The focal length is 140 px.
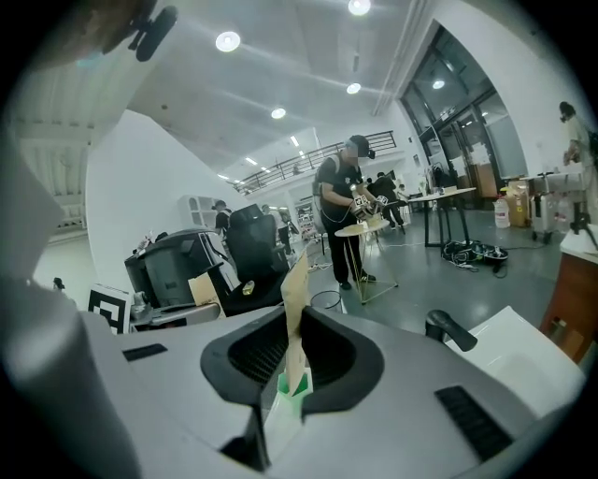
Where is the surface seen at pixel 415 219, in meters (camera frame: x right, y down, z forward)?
(3.530, -0.537, 3.530)

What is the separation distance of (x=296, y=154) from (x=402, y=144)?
4.60 m

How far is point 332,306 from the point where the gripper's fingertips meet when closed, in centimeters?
94.4

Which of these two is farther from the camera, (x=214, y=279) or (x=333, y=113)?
(x=333, y=113)

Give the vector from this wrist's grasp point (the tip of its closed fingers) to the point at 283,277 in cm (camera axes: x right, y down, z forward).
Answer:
(-12.0, 29.3, 107.4)

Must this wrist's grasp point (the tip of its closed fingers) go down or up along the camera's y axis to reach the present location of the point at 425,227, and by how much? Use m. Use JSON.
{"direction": "up", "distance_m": 0.191}

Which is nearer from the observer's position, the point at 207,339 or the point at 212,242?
the point at 207,339

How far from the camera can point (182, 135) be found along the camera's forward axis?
3868mm

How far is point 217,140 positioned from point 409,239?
7356mm

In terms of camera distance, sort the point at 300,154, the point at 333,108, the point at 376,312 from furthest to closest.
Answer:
the point at 300,154 → the point at 333,108 → the point at 376,312

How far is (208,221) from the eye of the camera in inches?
98.33

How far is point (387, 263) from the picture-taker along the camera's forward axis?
1747 mm

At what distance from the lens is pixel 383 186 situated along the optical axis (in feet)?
10.33

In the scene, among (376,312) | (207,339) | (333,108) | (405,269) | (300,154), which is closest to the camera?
(207,339)

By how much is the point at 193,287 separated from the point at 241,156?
7422 mm

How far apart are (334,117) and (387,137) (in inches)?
94.89

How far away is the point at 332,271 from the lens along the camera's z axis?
2.10 m

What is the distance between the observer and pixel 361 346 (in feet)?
0.20

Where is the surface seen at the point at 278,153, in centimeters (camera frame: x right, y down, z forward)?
(-92.6, -395.3, 610.1)

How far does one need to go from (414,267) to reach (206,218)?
11.215ft

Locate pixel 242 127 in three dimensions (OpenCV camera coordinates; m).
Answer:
(-2.228, -4.361, 4.575)

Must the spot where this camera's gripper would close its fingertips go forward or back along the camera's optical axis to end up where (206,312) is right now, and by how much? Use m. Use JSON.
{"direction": "forward", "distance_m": 0.064}

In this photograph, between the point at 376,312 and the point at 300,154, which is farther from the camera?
the point at 300,154

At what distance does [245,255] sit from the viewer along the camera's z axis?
1302 mm

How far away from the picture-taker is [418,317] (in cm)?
76.3

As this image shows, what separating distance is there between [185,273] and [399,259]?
2.39 m

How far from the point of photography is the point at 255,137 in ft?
17.12
